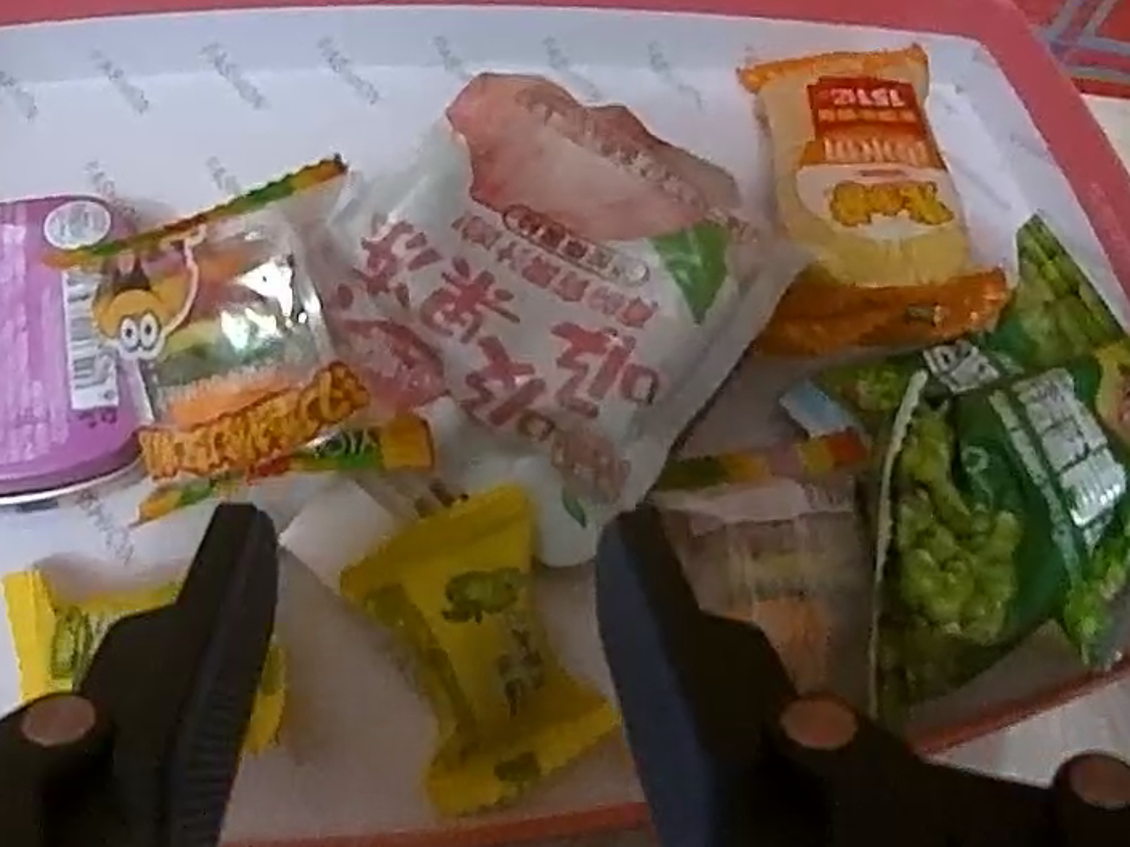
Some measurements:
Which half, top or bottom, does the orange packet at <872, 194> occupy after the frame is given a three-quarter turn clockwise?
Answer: Top
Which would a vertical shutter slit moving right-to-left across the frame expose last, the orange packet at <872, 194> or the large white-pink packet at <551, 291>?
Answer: The large white-pink packet
